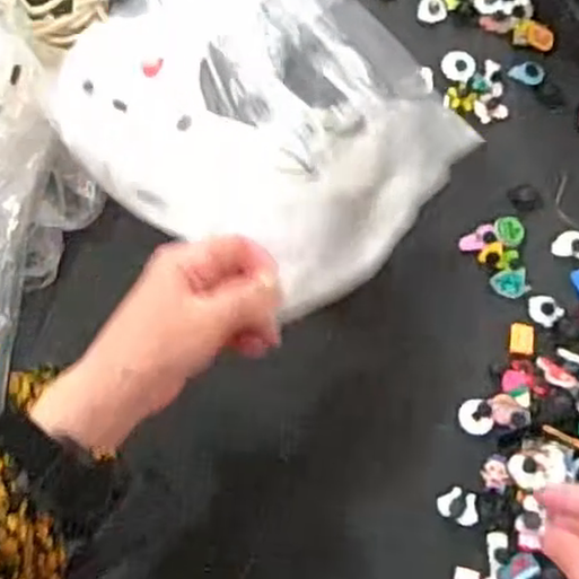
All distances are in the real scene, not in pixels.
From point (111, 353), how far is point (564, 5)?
1.826 ft

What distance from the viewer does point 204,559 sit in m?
0.602

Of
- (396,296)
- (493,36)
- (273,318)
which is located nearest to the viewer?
(273,318)

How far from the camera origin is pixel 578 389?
0.644 metres

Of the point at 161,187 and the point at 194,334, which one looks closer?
the point at 194,334

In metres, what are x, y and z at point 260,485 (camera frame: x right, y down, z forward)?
(-0.024, 0.153, 0.622)

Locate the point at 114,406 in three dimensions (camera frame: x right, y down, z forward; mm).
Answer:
(-91, 61, 404)

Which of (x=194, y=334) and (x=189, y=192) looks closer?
(x=194, y=334)

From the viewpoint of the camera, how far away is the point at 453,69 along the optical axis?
2.427 ft

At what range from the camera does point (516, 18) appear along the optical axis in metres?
0.753

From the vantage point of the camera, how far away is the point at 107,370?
40.6 centimetres

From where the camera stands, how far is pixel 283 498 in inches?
24.44

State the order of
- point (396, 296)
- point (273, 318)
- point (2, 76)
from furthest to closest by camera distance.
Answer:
point (396, 296)
point (2, 76)
point (273, 318)

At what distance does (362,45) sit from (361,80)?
34 mm

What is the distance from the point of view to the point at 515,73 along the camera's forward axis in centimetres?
74.3

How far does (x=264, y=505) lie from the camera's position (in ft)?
2.032

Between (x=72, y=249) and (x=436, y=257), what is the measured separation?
306 millimetres

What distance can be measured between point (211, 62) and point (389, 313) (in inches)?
10.25

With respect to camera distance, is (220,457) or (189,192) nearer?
(189,192)

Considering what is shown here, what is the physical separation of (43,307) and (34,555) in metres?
0.289

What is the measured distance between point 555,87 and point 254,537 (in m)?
0.482

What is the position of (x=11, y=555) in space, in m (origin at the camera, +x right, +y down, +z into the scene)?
(-0.136, 0.130, 0.376)

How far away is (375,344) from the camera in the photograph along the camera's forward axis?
0.660 meters
